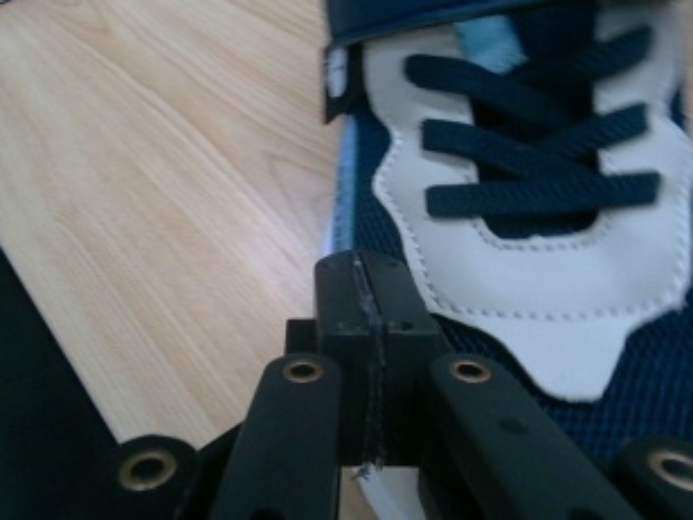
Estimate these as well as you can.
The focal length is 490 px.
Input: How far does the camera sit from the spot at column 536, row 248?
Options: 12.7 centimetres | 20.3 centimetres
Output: 12.7 centimetres
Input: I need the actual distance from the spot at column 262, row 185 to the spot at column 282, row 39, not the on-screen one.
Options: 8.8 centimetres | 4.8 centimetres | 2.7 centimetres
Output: 8.8 centimetres
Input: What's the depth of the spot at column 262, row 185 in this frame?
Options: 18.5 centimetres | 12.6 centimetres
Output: 18.5 centimetres
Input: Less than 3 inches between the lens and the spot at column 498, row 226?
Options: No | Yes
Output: No
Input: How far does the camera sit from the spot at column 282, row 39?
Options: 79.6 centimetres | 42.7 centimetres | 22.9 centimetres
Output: 22.9 centimetres
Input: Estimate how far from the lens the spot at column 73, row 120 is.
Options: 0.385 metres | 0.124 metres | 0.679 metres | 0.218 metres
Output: 0.218 metres
